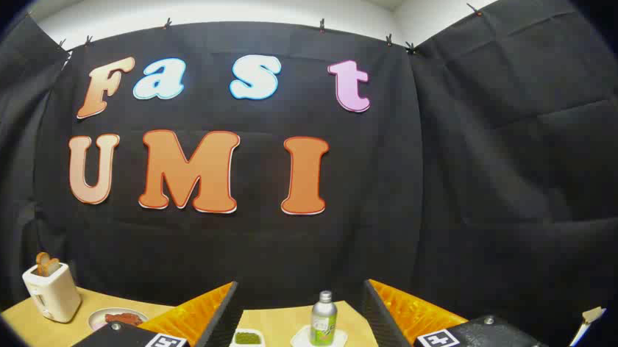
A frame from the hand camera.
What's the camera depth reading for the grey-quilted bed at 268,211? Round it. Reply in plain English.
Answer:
I don't see a grey-quilted bed.
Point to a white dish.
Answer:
248,341
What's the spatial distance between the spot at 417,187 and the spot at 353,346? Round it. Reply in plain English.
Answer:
Roughly 68 cm.
